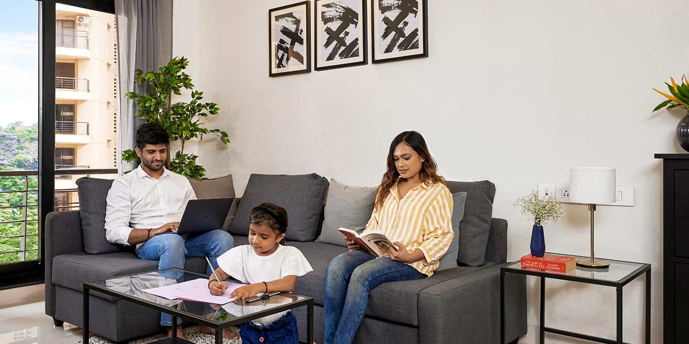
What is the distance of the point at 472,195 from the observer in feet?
9.90

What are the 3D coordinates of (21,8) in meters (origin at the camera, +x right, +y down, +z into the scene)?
(-2.28, -1.16, 3.99)

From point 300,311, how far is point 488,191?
1.17 meters

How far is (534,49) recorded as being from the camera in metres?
3.07

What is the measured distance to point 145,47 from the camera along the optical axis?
4.39m

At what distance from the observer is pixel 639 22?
2772 millimetres

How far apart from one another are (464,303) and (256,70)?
2.67 m

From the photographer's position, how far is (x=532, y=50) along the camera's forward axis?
121 inches

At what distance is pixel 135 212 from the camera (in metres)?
3.22

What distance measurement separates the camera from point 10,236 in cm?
396

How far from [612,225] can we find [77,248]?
2.93m

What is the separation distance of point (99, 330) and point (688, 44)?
10.4ft

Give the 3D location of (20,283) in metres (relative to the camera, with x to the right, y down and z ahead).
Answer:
(-2.25, 0.78, 3.89)

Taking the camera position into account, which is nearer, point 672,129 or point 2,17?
point 672,129

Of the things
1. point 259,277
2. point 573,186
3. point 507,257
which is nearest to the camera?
point 259,277

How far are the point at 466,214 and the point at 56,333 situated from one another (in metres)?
2.35

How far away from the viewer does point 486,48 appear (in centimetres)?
323

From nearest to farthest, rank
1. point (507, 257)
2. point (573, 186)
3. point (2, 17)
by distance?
point (573, 186), point (507, 257), point (2, 17)

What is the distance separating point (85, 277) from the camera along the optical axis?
294 centimetres

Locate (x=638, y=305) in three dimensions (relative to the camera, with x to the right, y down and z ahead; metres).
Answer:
(1.43, 0.65, 2.78)

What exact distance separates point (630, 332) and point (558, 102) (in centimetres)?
121

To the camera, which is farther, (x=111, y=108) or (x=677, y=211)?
(x=111, y=108)
